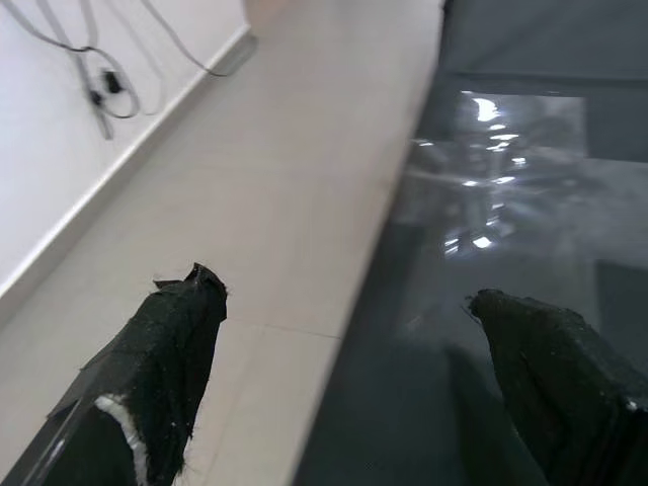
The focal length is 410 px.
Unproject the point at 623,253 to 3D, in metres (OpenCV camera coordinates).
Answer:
(0.116, 0.005, 0.160)

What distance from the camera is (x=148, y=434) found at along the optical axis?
0.065 meters

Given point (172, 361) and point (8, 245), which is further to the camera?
point (8, 245)

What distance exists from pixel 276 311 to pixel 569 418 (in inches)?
31.98

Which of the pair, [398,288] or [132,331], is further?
[398,288]

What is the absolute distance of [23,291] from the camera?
926mm

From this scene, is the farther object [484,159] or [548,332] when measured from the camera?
[484,159]

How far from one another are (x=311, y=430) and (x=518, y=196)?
136 mm

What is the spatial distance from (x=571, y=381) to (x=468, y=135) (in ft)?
0.589

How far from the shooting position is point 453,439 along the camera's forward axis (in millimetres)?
113

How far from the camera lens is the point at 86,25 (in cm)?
98.6

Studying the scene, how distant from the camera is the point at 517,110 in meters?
0.236

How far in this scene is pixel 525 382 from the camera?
0.081m

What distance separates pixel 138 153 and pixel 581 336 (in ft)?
4.285

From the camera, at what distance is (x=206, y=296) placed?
0.092m

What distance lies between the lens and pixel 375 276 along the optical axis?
16.4 centimetres

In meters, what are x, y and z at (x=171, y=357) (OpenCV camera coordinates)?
(-0.027, 0.020, 0.071)
